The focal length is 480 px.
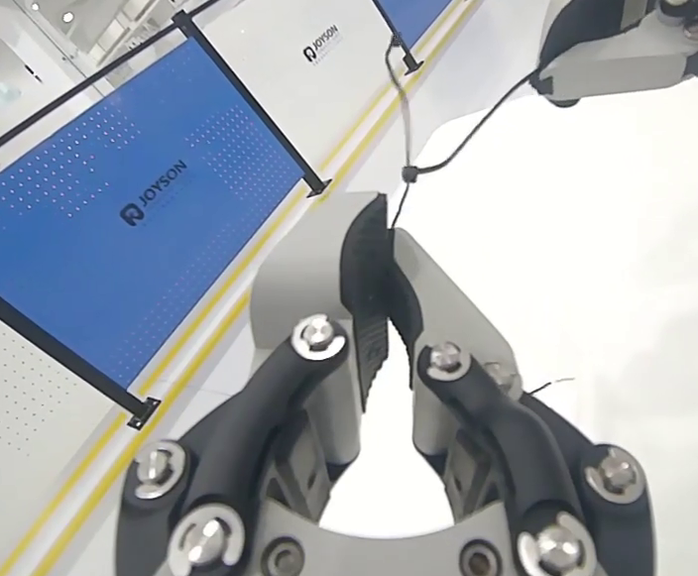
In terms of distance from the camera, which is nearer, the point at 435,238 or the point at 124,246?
the point at 435,238

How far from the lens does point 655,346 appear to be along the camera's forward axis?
0.316 m

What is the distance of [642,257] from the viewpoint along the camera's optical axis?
36.6 cm

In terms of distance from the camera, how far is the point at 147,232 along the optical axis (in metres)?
1.908

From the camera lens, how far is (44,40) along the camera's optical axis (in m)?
5.006

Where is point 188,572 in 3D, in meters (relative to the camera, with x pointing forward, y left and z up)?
(0.065, 0.020, -0.036)

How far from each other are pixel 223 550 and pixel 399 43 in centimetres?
361.5

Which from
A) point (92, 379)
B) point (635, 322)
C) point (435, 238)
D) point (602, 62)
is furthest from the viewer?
point (92, 379)

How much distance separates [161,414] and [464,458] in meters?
1.963

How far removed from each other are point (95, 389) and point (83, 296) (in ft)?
1.074

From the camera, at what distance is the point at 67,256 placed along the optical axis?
171.3 cm

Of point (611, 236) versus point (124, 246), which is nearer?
point (611, 236)

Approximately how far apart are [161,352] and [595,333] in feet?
6.024

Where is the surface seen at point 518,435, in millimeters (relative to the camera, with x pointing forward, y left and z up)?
(77, -27, -24)

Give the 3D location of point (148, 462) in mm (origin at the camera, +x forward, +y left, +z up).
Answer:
(81, 32, -28)

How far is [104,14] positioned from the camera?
5.586 m

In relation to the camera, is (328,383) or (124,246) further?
(124,246)

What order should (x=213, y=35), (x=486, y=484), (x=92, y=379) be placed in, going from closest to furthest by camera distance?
(x=486, y=484) < (x=92, y=379) < (x=213, y=35)

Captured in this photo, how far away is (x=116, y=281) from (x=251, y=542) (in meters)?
1.952

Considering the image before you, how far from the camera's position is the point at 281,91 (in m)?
2.438

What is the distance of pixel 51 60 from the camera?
16.450ft

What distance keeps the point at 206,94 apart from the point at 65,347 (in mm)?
1199

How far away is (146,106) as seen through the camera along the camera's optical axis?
75.38 inches
